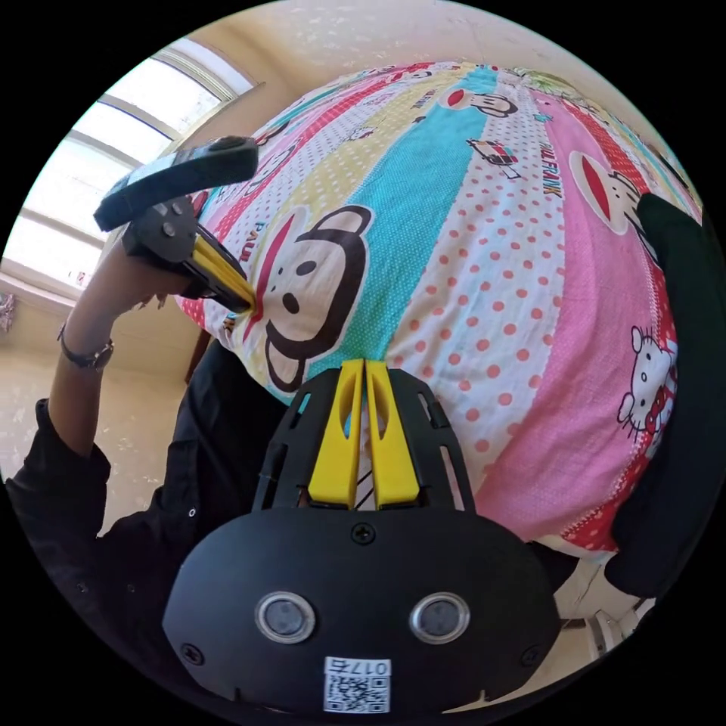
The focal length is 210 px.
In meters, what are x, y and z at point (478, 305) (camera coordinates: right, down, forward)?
(0.079, -0.044, 0.130)

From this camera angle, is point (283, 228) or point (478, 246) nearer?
point (478, 246)

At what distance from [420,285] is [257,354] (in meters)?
0.16

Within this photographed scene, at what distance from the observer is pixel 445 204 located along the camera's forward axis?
5.85 inches

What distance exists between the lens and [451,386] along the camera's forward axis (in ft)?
0.42

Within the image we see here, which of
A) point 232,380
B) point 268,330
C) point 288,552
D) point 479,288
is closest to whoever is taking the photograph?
point 288,552

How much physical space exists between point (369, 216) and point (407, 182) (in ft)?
0.21

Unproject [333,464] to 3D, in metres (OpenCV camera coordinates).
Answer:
(-0.010, 0.032, 0.067)

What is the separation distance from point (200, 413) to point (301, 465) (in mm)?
312

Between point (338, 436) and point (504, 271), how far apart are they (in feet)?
0.51

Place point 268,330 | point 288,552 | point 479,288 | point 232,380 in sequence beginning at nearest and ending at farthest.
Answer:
point 288,552, point 479,288, point 268,330, point 232,380

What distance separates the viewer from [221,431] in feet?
0.90

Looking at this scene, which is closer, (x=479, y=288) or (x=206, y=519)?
(x=479, y=288)

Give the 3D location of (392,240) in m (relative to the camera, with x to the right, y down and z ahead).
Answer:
(0.024, -0.106, 0.155)

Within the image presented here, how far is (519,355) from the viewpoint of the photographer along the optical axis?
0.364 ft

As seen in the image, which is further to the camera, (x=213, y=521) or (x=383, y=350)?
(x=213, y=521)

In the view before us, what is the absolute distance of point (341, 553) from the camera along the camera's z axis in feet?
0.13

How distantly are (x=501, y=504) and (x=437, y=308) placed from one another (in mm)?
142

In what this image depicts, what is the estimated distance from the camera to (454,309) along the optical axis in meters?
0.14

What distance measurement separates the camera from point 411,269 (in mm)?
148

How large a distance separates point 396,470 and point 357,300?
0.13 m

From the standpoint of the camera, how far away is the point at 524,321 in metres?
0.11

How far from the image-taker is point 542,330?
0.11 metres
